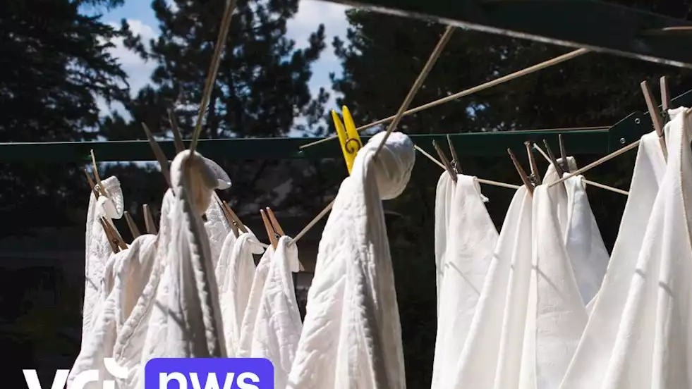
Prompt: What's the spatial distance between the yellow clothespin at column 347, row 136 and the folded white fabric at column 353, row 322 (m)? Return JSON.
Response: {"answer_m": 0.25}

Prompt: Say the depth of the point at column 535, row 329. I need it in m. Return JSON.
Response: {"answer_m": 1.49}

Prompt: Out of the yellow clothespin at column 347, row 136 and the folded white fabric at column 353, row 322, which is closer in? Return JSON.
Response: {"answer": "folded white fabric"}

